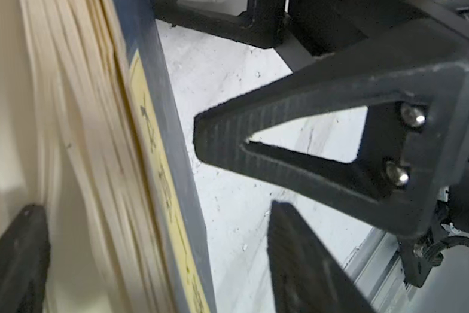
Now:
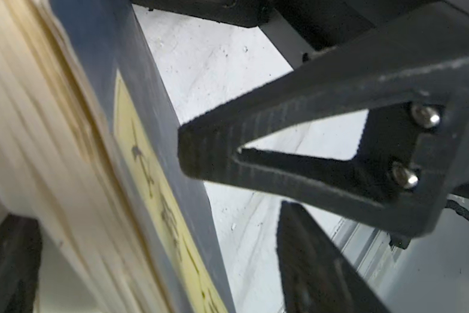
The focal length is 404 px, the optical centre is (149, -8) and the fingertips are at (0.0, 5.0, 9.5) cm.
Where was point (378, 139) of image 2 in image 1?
[374, 143]
